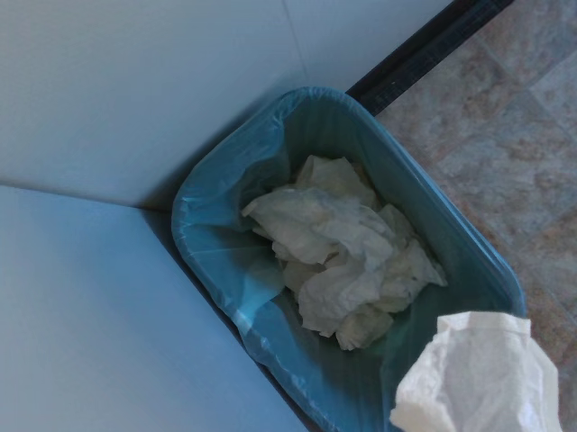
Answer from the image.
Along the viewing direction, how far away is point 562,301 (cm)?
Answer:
roughly 97.3 cm
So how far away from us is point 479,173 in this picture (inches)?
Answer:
roughly 38.9 in
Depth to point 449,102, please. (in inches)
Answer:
roughly 39.1 in
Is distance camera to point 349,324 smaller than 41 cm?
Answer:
no
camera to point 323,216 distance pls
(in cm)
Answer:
roughly 70.0 cm
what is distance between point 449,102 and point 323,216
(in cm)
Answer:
roughly 43.6 cm
